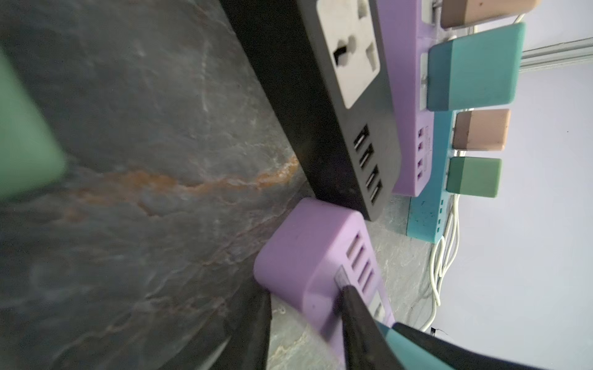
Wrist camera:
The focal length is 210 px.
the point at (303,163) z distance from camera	11 cm
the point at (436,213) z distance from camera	24 cm
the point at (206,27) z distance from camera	7 cm
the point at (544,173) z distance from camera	51 cm
